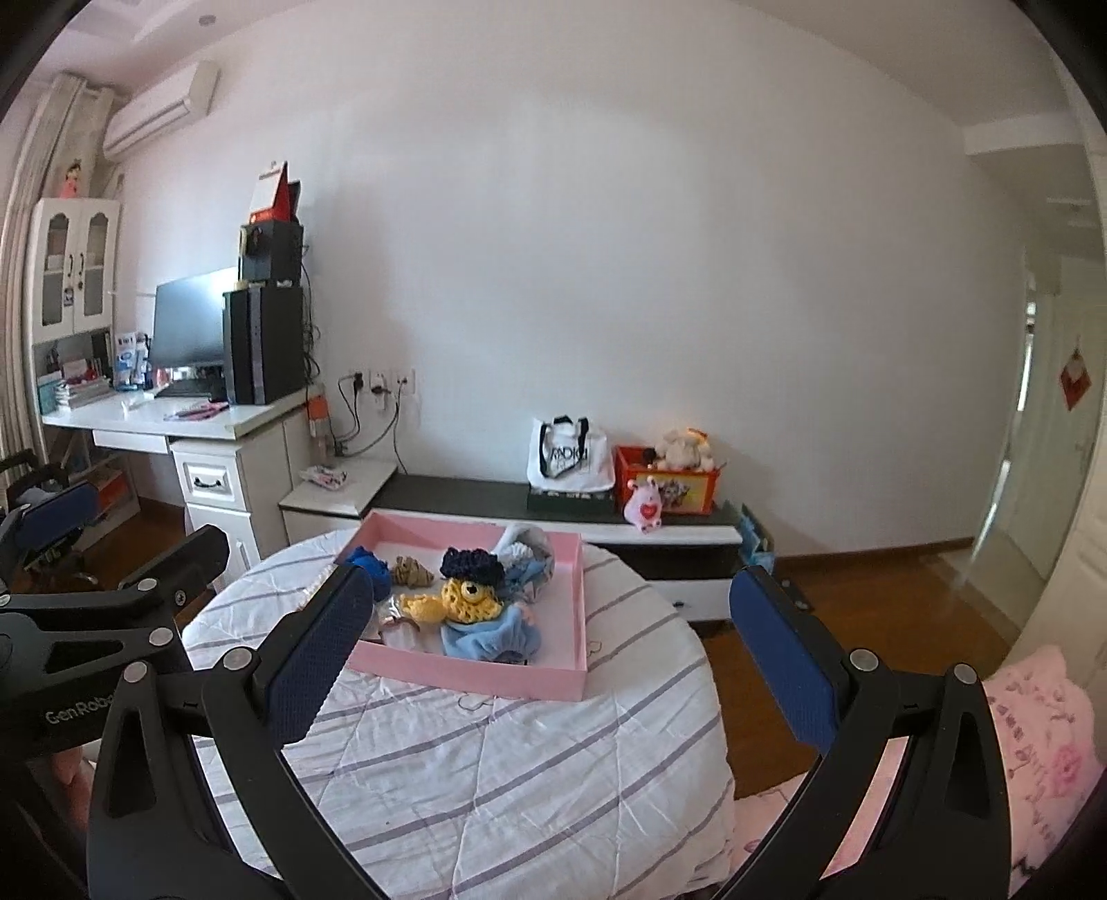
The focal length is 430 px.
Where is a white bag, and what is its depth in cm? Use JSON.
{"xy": [571, 454], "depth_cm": 144.7}
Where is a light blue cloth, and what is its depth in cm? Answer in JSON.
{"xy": [505, 639], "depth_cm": 37.4}
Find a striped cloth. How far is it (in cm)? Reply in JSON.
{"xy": [455, 795], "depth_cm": 24.5}
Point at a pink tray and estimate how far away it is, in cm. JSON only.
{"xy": [555, 673], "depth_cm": 34.0}
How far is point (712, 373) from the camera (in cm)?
151.3
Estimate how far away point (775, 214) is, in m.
1.317
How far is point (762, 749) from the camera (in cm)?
92.7
